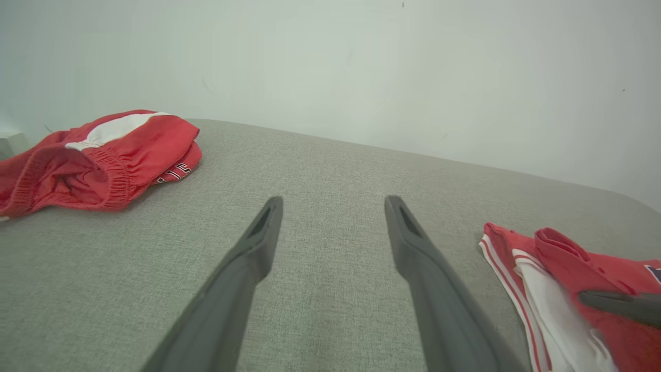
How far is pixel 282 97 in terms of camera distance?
589mm

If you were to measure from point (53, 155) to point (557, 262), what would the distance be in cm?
48.6

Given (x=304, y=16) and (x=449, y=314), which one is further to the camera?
(x=304, y=16)

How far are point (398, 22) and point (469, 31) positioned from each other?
15.3 cm

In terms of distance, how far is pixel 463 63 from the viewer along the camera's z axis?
540 mm

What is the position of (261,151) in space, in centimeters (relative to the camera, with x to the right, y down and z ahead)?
(-10.3, -6.9, 37.1)

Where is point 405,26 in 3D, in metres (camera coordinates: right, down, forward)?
(0.156, -0.356, 0.507)

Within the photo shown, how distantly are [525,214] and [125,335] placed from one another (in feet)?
1.473

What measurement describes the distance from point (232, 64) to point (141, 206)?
43.7cm

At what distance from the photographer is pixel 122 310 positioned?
17.1 cm

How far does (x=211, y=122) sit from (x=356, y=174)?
12.21 inches

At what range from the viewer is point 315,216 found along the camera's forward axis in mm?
266

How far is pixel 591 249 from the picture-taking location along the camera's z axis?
29.0 centimetres

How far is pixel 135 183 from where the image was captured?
0.237 metres

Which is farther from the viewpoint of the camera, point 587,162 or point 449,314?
point 587,162

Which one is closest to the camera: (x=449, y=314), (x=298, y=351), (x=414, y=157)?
(x=449, y=314)

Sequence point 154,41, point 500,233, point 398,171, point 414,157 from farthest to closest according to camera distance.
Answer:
point 154,41 → point 414,157 → point 398,171 → point 500,233

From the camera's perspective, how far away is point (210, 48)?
1.759 ft

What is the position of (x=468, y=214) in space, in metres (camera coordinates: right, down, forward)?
(0.173, 0.021, 0.311)

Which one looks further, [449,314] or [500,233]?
[500,233]

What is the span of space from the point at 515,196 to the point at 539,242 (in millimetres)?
193

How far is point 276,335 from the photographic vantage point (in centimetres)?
17.4

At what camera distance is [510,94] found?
0.571 meters
